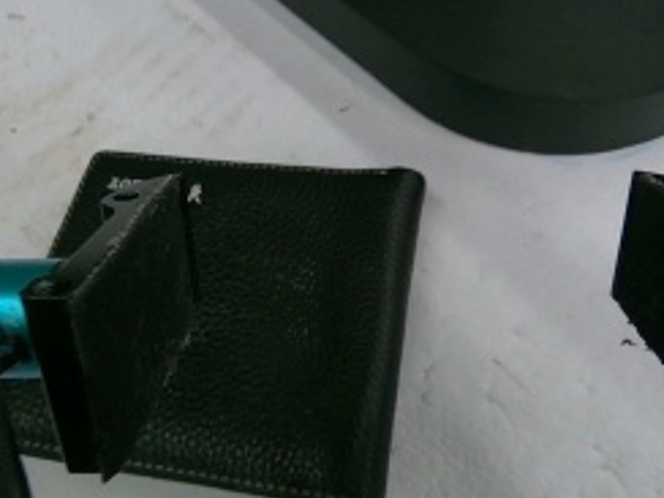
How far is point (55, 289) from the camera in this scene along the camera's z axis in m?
0.074

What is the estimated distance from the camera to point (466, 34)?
21.4 centimetres

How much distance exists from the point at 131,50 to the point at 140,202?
16.5 cm

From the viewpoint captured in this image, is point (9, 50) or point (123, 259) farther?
point (9, 50)

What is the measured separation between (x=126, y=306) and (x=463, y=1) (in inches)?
7.40

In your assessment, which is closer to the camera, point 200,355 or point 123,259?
point 123,259

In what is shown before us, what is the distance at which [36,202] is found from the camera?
0.687 feet

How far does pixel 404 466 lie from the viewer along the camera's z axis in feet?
0.514

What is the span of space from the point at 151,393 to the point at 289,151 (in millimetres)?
127

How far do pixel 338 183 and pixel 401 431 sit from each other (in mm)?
74

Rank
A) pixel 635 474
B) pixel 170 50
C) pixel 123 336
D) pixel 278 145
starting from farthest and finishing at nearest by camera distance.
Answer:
pixel 170 50
pixel 278 145
pixel 635 474
pixel 123 336

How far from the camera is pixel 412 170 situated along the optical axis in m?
0.182

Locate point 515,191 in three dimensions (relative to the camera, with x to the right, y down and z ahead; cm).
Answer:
(5.9, -1.8, 18.7)

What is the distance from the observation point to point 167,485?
0.163m

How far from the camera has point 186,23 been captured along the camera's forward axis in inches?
9.37

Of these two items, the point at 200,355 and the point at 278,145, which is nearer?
the point at 200,355

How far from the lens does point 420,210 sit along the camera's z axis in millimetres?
182

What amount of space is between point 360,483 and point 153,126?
144 mm

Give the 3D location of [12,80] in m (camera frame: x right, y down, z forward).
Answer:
(-0.126, -0.067, 0.237)

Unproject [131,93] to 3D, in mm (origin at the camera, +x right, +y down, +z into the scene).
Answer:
(-75, -59, 225)

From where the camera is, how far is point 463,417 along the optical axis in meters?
0.160

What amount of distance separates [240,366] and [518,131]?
0.111 meters

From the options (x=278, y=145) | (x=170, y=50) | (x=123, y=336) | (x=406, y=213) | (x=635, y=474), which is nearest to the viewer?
(x=123, y=336)
